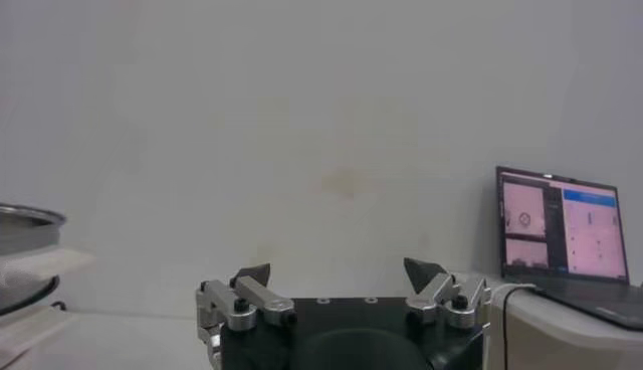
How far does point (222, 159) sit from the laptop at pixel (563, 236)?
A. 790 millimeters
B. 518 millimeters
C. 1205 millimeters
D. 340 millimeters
A. 790 millimeters
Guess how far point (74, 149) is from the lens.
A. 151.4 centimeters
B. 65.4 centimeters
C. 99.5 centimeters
B. 65.4 centimeters
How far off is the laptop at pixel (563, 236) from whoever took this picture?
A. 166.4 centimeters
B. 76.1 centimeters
B. 76.1 centimeters
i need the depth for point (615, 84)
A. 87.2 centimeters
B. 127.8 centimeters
A. 87.2 centimeters
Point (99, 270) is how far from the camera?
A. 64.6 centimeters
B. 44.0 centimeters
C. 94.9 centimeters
A. 64.6 centimeters
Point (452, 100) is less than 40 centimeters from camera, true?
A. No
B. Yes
A. No
